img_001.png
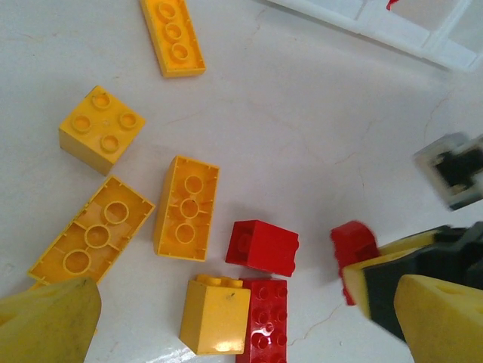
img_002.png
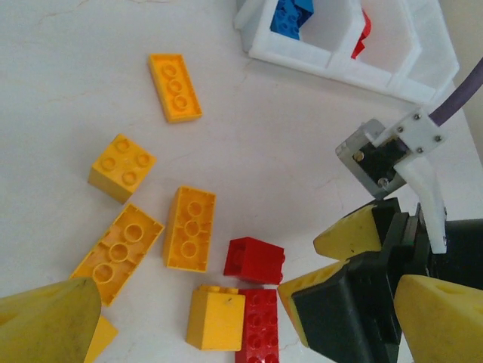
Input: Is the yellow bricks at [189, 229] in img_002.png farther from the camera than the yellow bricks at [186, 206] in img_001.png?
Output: yes
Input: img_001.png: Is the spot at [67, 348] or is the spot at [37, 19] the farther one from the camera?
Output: the spot at [37, 19]
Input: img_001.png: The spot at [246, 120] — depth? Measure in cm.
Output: around 25.0 centimetres
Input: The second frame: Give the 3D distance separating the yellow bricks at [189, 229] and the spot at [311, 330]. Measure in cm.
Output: around 11.5 centimetres
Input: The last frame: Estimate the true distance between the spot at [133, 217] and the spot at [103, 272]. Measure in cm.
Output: around 4.1 centimetres
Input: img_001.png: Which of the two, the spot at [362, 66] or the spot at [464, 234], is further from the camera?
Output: the spot at [362, 66]
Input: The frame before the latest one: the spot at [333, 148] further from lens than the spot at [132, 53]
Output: yes
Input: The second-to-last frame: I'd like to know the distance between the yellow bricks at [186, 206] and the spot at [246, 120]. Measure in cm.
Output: around 9.8 centimetres
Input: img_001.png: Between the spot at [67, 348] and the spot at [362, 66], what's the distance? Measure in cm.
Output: around 37.1 centimetres
